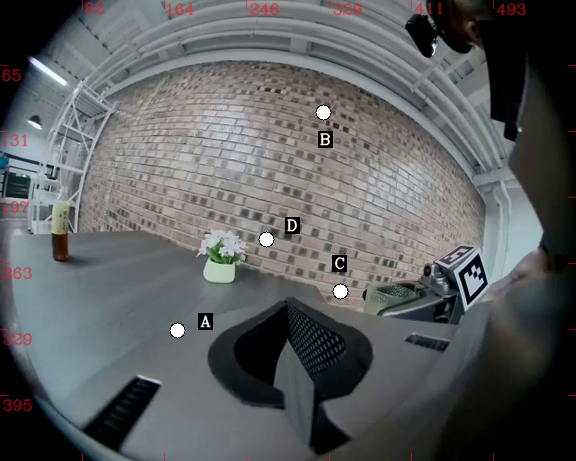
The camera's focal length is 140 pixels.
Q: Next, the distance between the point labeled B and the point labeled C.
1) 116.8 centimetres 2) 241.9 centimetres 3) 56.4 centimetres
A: 1
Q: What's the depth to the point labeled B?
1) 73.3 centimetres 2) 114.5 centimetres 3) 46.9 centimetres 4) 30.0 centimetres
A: 1
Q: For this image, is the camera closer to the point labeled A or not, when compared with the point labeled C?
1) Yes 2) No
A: 1
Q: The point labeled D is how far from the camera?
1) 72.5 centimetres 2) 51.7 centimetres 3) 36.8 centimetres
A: 1
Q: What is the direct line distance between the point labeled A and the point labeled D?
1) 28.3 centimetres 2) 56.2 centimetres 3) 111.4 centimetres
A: 2
